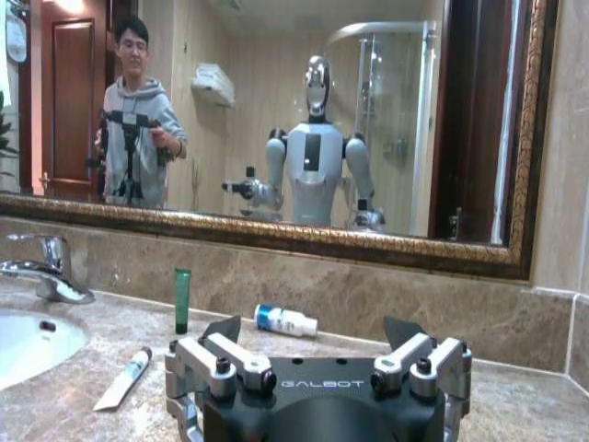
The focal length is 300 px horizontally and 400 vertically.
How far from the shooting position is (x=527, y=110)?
0.57 m

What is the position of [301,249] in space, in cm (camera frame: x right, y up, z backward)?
(1.1, -3.8, -67.6)

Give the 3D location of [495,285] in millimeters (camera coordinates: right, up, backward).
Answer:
(398, -89, -596)

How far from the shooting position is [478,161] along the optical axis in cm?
139.2

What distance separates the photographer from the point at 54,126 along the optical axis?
220.5 centimetres

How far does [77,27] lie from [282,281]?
2.53 meters

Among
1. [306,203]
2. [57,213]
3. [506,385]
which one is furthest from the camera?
[306,203]

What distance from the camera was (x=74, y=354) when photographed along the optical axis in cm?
51.4

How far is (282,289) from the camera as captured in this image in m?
0.69

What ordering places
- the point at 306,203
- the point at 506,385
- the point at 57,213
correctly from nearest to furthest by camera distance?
1. the point at 506,385
2. the point at 57,213
3. the point at 306,203

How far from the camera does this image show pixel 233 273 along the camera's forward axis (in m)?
0.71

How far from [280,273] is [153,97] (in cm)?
143.2

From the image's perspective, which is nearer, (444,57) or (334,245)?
(334,245)

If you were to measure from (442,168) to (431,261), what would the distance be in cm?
115.2

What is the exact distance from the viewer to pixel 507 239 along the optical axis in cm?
58.4

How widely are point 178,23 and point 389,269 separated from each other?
7.540ft

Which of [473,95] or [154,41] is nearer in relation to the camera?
[473,95]

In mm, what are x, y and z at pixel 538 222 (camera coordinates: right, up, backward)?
(478, 6, -587)

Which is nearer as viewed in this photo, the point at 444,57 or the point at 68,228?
the point at 68,228

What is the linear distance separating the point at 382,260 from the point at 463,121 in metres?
1.23

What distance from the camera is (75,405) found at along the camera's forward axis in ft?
1.31

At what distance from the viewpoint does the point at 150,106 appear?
1.70 metres

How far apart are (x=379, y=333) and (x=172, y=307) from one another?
19.44 inches
